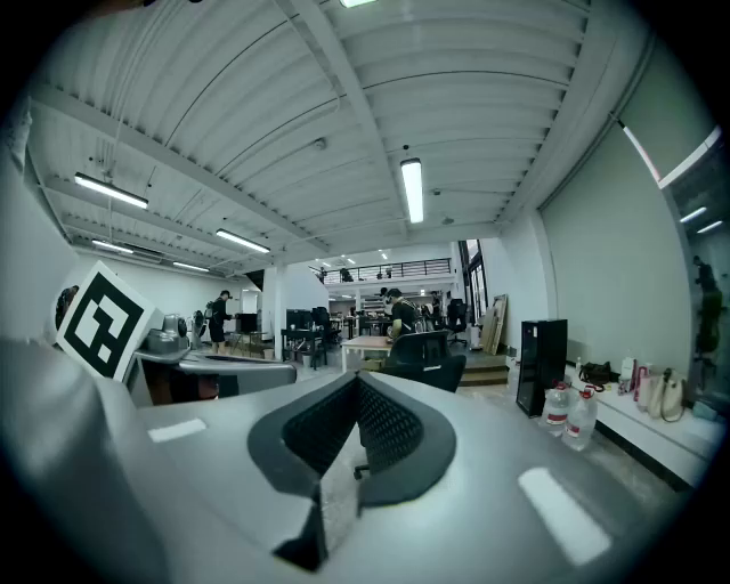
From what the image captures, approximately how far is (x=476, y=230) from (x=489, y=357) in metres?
2.56

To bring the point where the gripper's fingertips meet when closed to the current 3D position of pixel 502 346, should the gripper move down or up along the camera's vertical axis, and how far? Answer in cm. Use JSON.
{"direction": "down", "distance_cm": 118.7}

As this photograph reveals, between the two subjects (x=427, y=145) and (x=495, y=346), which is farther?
(x=495, y=346)

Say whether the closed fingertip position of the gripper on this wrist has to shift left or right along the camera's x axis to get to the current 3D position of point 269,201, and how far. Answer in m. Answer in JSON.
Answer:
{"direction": "left", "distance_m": 1.386}

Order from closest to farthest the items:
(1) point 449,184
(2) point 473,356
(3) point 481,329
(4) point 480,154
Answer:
(4) point 480,154
(1) point 449,184
(2) point 473,356
(3) point 481,329

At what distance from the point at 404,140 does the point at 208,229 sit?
379.7cm

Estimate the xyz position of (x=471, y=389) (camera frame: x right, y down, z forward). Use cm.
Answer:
(165.8, 154.5, 215.3)

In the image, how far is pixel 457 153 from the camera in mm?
1454

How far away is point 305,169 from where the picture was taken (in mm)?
1720

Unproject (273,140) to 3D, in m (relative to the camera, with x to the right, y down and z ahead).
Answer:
(-0.880, -1.449, 1.263)

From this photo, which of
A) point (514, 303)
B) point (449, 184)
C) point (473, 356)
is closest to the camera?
point (449, 184)

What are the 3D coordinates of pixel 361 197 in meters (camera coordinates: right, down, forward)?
(-0.030, -1.328, 2.348)

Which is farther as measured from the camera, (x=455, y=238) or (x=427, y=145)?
(x=455, y=238)

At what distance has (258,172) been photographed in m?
1.65

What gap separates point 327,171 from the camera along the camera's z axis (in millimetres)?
1800

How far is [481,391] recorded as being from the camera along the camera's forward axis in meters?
2.02

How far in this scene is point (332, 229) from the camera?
10.793 feet

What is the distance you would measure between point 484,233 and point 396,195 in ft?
7.08

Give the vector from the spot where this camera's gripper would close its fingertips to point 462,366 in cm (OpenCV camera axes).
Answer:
(54.7, 37.2, 70.5)

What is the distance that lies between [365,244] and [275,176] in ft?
7.58

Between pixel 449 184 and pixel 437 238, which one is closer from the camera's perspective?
pixel 449 184

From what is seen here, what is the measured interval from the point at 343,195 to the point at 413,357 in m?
2.29

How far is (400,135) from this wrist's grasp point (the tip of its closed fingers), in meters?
1.99

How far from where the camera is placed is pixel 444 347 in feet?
2.74

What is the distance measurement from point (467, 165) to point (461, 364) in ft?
7.07

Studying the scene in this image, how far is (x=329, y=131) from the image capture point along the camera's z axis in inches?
49.74

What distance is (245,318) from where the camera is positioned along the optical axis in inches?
148.77
